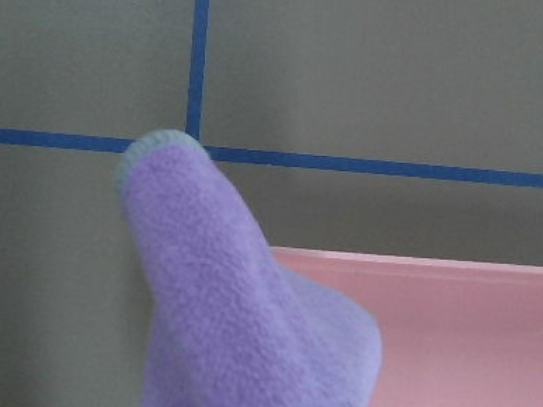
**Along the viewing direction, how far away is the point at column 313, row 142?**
19.0in

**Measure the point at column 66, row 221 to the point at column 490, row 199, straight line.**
12.5in

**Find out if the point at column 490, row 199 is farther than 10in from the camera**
yep

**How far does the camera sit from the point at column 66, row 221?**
17.3in

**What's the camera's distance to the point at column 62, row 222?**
17.2in

